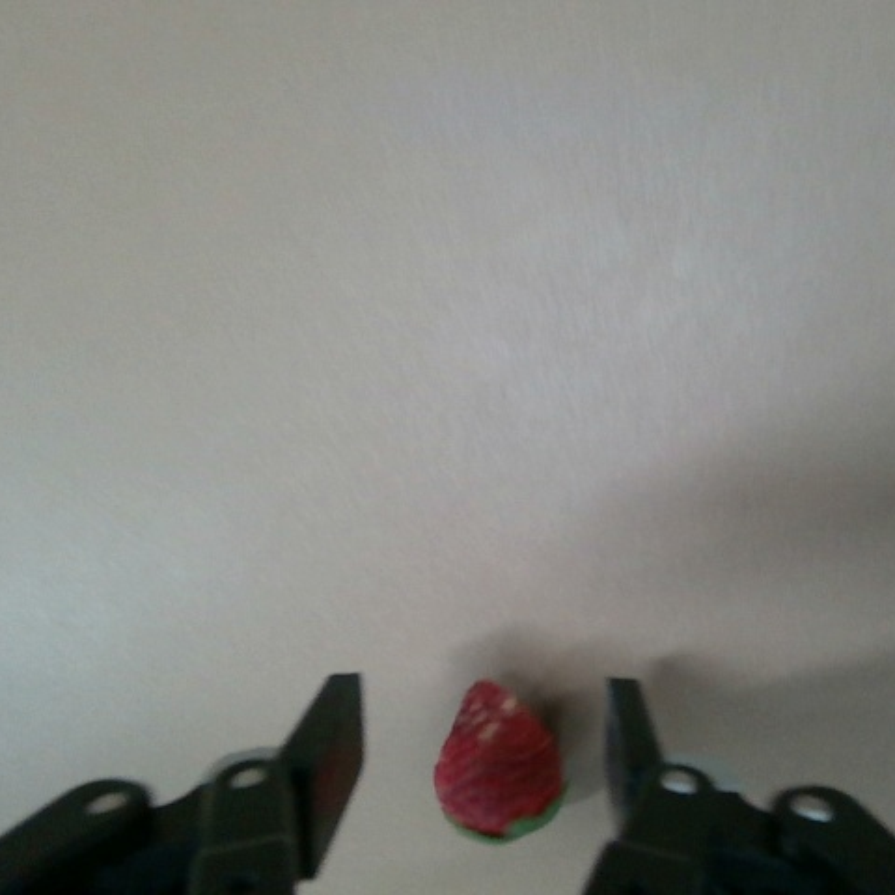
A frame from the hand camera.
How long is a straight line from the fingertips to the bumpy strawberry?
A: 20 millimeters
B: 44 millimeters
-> A
